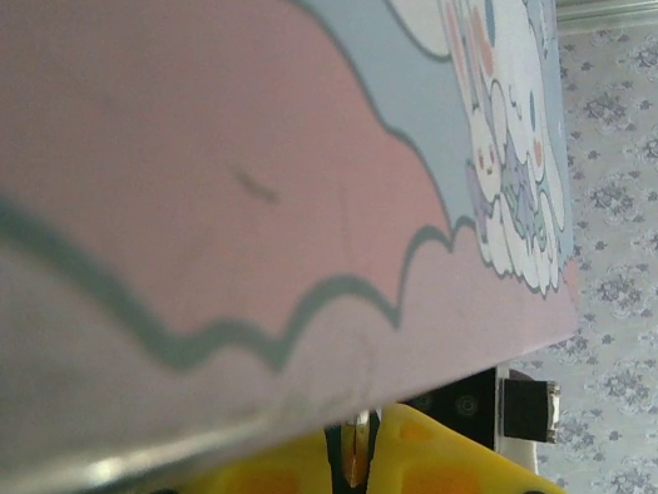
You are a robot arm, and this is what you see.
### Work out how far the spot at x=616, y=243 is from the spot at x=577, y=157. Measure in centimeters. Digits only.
11.8

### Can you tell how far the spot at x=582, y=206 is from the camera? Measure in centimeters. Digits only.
60.8

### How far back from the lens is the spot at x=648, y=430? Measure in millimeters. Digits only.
562

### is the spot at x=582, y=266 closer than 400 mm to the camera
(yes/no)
no

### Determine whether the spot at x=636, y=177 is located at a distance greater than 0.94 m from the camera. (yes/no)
no

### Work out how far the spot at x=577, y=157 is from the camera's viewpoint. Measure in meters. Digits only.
0.616

